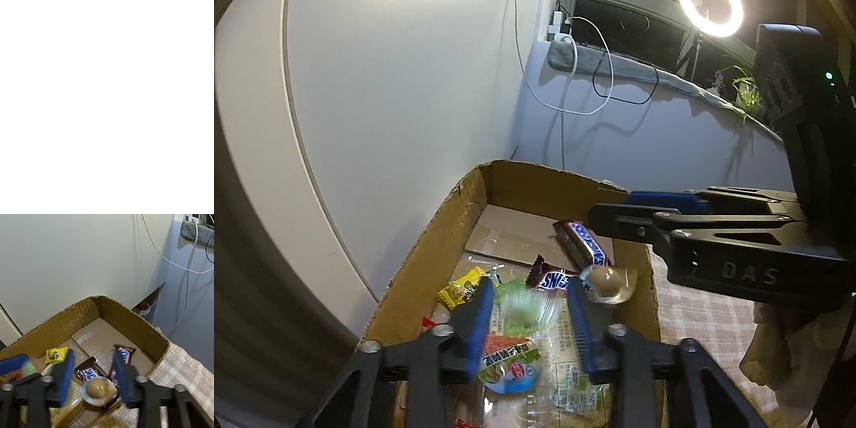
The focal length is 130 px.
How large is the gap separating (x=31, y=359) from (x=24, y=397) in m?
0.18

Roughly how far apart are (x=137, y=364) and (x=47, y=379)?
0.555ft

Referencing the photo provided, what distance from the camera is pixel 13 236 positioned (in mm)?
129

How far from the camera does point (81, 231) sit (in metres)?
0.20

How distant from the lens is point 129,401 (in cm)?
6.3

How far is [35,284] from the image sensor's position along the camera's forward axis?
20.1 centimetres

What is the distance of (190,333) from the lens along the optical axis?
0.63 meters

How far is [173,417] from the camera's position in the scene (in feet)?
0.17

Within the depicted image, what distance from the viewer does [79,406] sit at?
0.474 ft

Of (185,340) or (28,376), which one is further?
(185,340)

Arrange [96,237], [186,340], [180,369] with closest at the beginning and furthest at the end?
1. [180,369]
2. [96,237]
3. [186,340]

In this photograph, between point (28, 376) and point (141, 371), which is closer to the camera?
point (28, 376)

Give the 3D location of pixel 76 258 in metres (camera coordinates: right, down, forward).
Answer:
(-0.056, -0.122, 0.232)

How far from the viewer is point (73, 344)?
0.812 feet

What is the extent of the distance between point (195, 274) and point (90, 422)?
617 millimetres

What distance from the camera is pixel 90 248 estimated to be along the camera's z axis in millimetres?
239

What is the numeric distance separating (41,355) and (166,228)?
1.895 ft

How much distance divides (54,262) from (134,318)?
0.17m

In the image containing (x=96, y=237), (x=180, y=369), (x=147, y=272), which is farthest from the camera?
(x=147, y=272)

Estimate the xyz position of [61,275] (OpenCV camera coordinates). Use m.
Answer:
(-0.084, -0.087, 0.231)

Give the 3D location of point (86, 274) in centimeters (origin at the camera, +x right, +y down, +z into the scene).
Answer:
(-4.2, -10.0, 27.3)

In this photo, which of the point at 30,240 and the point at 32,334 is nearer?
the point at 30,240

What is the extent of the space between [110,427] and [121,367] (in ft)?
0.44
